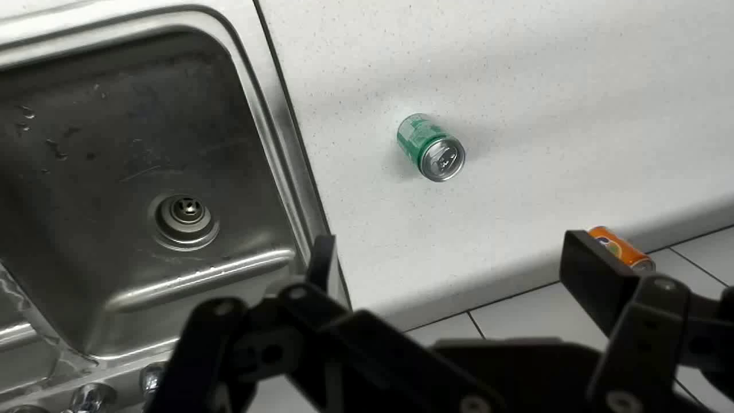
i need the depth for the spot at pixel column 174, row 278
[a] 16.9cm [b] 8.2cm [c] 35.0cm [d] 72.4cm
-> [d] 72.4cm
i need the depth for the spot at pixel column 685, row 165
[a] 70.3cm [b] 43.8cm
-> [a] 70.3cm
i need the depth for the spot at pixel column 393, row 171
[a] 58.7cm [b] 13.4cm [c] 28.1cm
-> [a] 58.7cm
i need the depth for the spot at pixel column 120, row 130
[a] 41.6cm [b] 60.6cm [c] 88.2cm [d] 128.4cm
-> [b] 60.6cm
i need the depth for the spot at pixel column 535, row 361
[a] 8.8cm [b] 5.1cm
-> [a] 8.8cm
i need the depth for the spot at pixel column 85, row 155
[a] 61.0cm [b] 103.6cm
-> [a] 61.0cm
